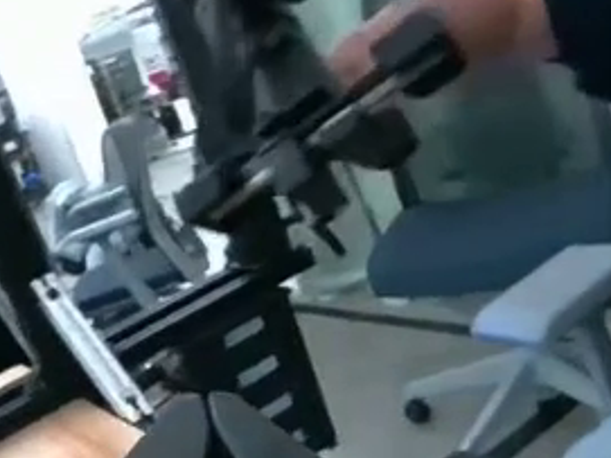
Depth of the surface at (138, 197) from the viewer?
=> about 2.39 metres
I need to know: is the surface at (30, 30) nearer the camera than the surface at (120, 298) is?
=> no
The surface at (190, 456) vs the surface at (41, 366): is the first one nearer the camera?
=> yes
Depth estimate for the surface at (510, 156), please.
=> about 1.89 metres
